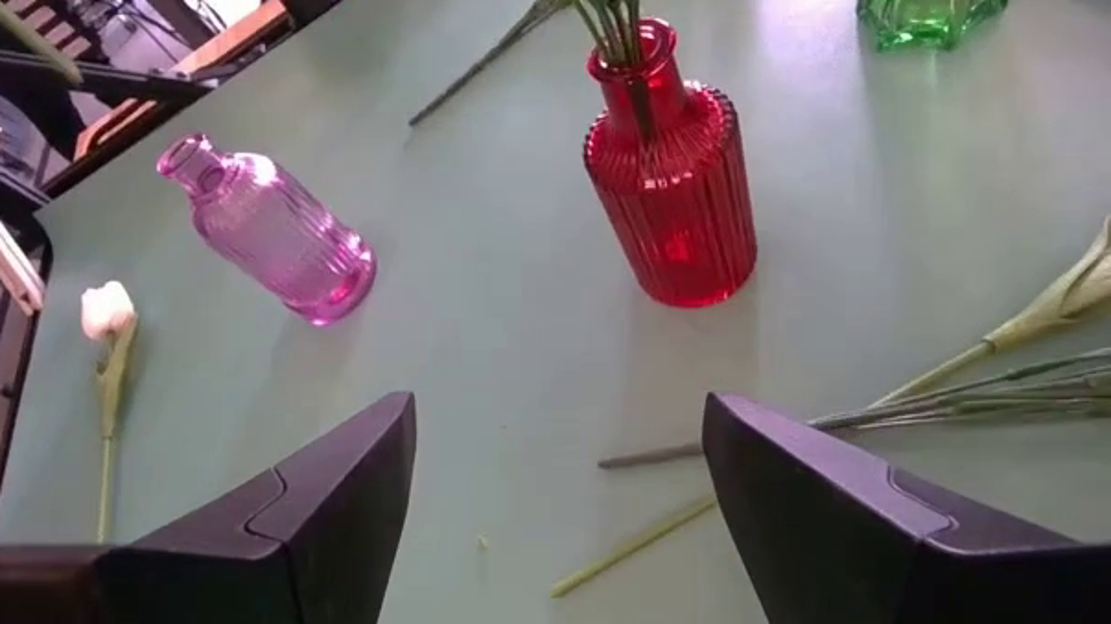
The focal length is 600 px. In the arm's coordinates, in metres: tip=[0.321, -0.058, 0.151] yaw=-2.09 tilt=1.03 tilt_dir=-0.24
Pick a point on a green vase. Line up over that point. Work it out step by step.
Green vase: at (936, 30)
Spot straight below the gripper: (716, 581)
Error right in the image ≈ 0.154 m
Error up in the image ≈ 0.239 m
Image right, in the arm's axes = (cos(yaw), sin(yaw)) = (cos(-2.09), sin(-2.09)) = (-0.496, -0.868)
Image up, in the arm's axes = (-sin(yaw), cos(yaw)) = (0.868, -0.496)
Move = error right × image right + error up × image up = 0.154 × (-0.496, -0.868) + 0.239 × (0.868, -0.496) = (0.131, -0.252) m
Target = tip + move = (0.321, -0.058) + (0.131, -0.252) = (0.452, -0.310) m
Distance to move = √(0.131² + (-0.252)²) = 0.284 m
Lined up already (within 0.02 m)? 0.284 ≥ 0.02, so no
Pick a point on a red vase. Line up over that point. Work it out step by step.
Red vase: at (662, 148)
Spot straight below the gripper: (716, 581)
Error right in the image ≈ 0.020 m, after correcting for the viewing angle (in raw pixels, the point is left of the landing spot)
Error up in the image ≈ 0.127 m
Image right, in the arm's axes = (cos(yaw), sin(yaw)) = (cos(-2.09), sin(-2.09)) = (-0.496, -0.868)
Image up, in the arm's axes = (-sin(yaw), cos(yaw)) = (0.868, -0.496)
Move = error right × image right + error up × image up = 0.020 × (-0.496, -0.868) + 0.127 × (0.868, -0.496) = (0.100, -0.080) m
Target = tip + move = (0.321, -0.058) + (0.100, -0.080) = (0.421, -0.138) m
Distance to move = √(0.100² + (-0.080)²) = 0.128 m
Lined up already (within 0.02 m)? 0.128 ≥ 0.02, so no
